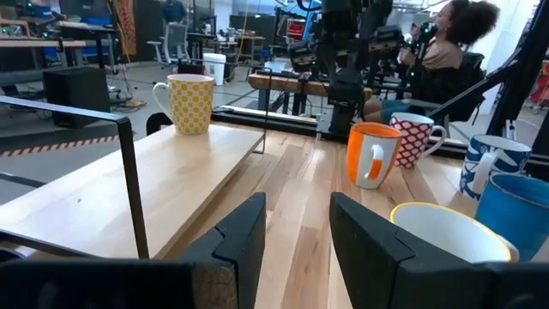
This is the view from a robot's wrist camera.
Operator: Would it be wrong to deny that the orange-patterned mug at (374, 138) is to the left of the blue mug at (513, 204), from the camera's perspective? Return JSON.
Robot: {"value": "yes"}
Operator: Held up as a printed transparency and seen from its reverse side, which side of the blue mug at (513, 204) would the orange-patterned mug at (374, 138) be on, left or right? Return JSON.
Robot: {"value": "right"}
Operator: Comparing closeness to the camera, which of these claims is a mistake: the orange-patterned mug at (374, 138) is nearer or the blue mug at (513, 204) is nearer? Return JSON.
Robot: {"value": "the orange-patterned mug is nearer"}
